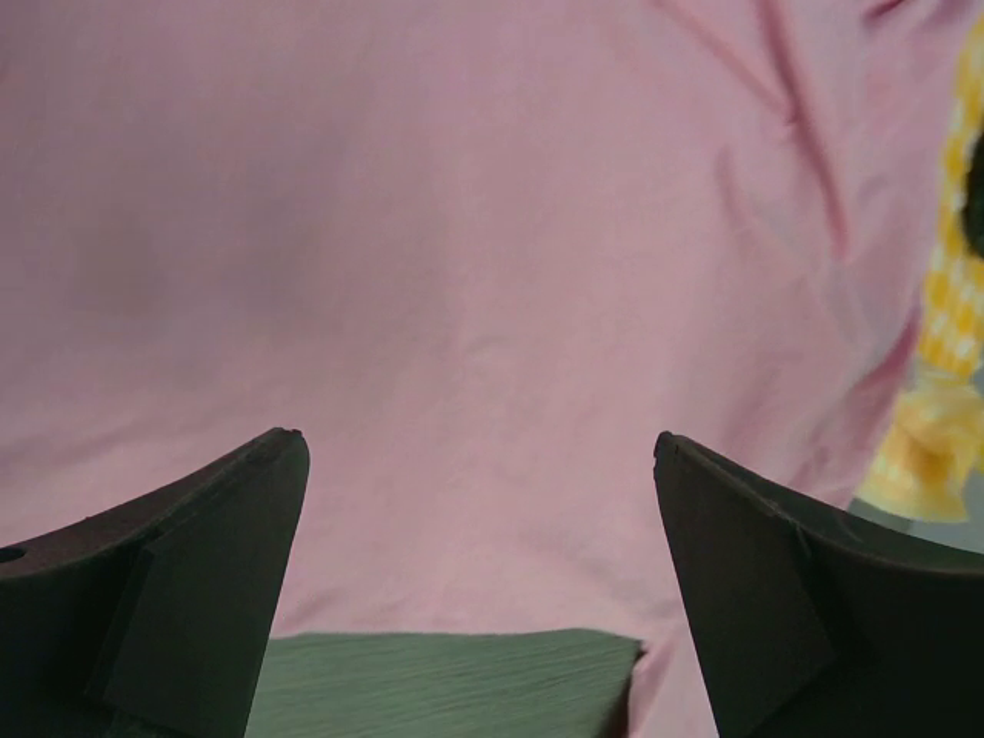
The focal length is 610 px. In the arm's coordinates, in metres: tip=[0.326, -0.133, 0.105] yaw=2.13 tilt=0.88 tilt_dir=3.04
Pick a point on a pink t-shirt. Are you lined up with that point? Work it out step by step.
Pink t-shirt: at (483, 245)
Going straight down, the gripper lands at: (331, 377)
Gap right in the image ≈ 0.067 m
Gap up in the image ≈ 0.047 m
Image right, in the arm's axes = (cos(yaw), sin(yaw)) = (cos(2.13), sin(2.13)) = (-0.531, 0.848)
Image up, in the arm's axes = (-sin(yaw), cos(yaw)) = (-0.848, -0.531)
Move = gap right × image right + gap up × image up = 0.067 × (-0.531, 0.848) + 0.047 × (-0.848, -0.531) = (-0.075, 0.032) m
New position = tip + move = (0.326, -0.133) + (-0.075, 0.032) = (0.251, -0.101) m
Distance to move = √((-0.075)² + 0.032²) = 0.082 m
Lined up (within 0.02 m)? 0.082 ≥ 0.02, so no
